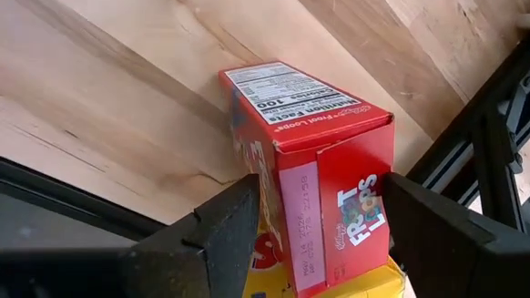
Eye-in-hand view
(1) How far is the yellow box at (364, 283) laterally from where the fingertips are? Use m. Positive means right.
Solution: 0.018
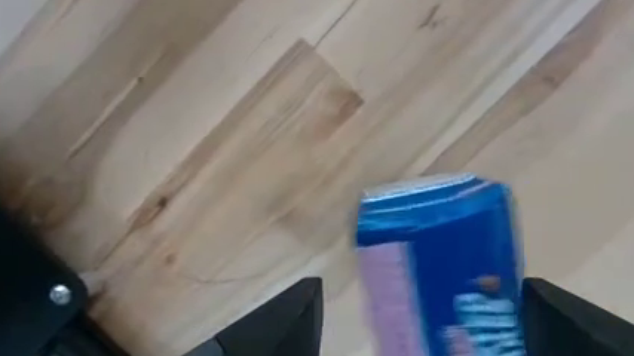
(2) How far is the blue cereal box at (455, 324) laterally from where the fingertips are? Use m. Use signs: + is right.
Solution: 0.007
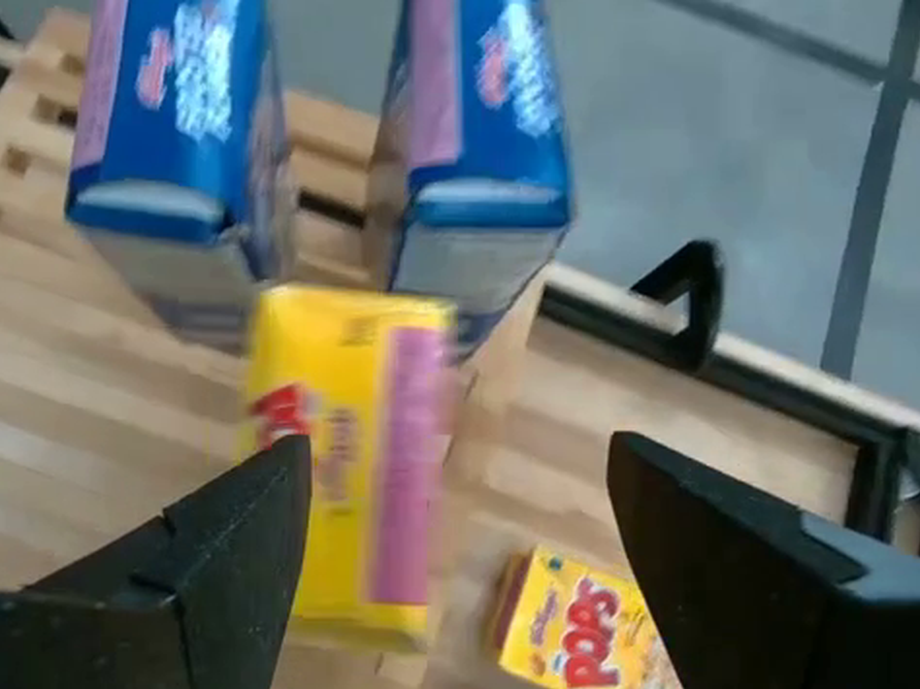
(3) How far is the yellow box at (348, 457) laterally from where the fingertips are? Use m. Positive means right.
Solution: -0.021
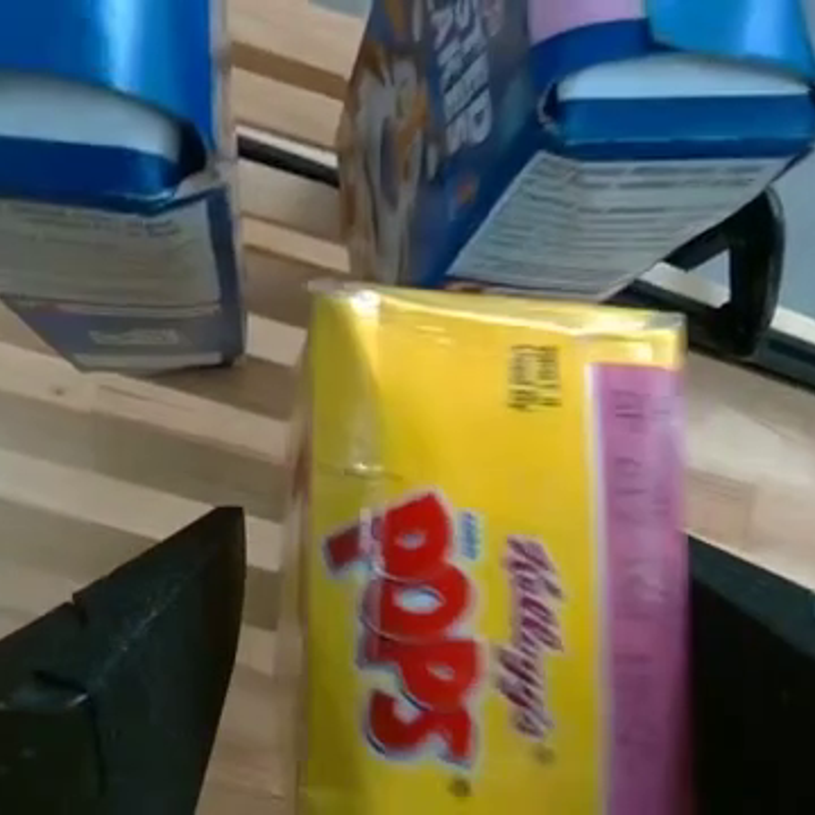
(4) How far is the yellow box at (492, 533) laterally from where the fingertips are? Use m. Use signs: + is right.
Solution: 0.004
